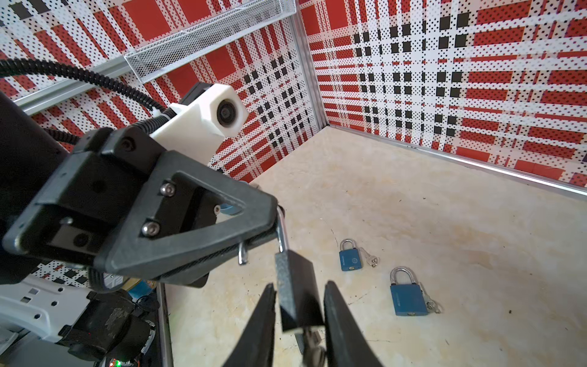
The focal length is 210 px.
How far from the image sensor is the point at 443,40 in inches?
16.99

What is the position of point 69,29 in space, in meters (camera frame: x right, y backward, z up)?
(-0.480, -0.432, 0.294)

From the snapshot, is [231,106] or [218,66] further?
[218,66]

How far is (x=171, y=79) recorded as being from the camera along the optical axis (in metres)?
0.557

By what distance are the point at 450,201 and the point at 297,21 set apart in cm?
66.5

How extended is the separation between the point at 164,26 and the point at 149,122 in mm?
530

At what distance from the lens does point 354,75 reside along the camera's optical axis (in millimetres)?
650

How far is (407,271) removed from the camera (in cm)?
35.3

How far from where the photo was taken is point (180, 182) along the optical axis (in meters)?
0.120

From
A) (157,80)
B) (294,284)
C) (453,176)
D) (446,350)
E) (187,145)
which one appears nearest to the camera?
(294,284)

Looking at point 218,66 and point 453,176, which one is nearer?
point 453,176

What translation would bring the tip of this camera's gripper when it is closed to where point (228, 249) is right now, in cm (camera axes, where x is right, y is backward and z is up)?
(-3.5, -1.3, 1.6)

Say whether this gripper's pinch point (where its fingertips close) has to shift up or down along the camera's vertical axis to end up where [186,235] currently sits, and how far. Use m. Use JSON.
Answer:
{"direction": "up", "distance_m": 0.025}

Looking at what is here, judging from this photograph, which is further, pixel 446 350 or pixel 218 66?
pixel 218 66

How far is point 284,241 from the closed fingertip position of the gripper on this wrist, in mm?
24

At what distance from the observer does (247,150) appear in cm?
75.3

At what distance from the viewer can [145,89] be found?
1.748 ft

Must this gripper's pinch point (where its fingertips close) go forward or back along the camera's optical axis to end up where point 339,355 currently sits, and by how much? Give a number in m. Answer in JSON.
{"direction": "back", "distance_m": 0.038}

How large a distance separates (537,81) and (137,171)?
59.0 centimetres

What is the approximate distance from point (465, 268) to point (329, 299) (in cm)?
37.8

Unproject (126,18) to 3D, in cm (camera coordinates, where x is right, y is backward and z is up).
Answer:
(-39.3, -47.1, 34.6)

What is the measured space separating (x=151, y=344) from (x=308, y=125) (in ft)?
2.550

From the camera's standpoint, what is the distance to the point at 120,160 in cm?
10.7

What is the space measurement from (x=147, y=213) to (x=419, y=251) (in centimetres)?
41.8

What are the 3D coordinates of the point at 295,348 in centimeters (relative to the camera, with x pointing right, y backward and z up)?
(-0.3, -33.2, -25.6)

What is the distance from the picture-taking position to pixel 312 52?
28.78 inches

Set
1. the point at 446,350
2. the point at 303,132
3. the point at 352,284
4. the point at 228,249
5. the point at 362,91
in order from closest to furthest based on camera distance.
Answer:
the point at 228,249
the point at 446,350
the point at 352,284
the point at 362,91
the point at 303,132
